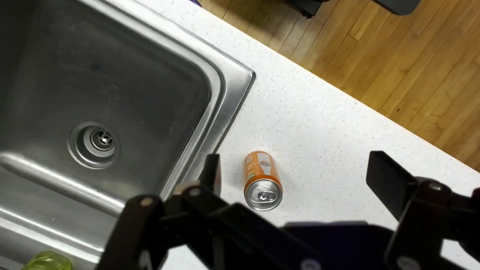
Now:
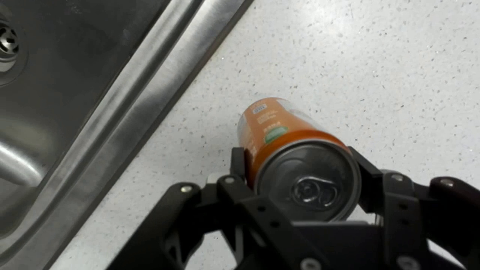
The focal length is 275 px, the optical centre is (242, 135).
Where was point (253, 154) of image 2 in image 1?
moved
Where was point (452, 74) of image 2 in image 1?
[341, 136]
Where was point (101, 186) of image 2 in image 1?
hidden
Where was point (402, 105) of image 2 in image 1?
[318, 156]
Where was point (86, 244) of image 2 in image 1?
hidden
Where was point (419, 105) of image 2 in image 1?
[328, 154]
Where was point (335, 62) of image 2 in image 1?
[275, 142]
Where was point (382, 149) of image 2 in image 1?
[314, 180]
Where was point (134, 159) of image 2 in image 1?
hidden
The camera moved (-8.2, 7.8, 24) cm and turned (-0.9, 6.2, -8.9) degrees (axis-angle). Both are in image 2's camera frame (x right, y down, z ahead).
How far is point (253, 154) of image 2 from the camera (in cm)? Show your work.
In image 1: it moved, so can't triangulate
Estimated depth ≈ 14.4 cm
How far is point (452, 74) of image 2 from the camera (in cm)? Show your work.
In image 1: (341, 136)
Lens distortion: small
Without the rotation = (341, 136) rotated by (0.9, -6.2, 8.9) degrees = (308, 144)
Disparity in x = 308 − 452 = -144 px
Pixels from centre = 308 − 242 = 66 px
Depth = (focal length × move right − pixels from centre × move ahead) / disparity = (275 × (-8.2) − 66 × 24) / (-144) = (-2255 − 1584) / (-144) = -3839 / (-144) = 26.7 cm
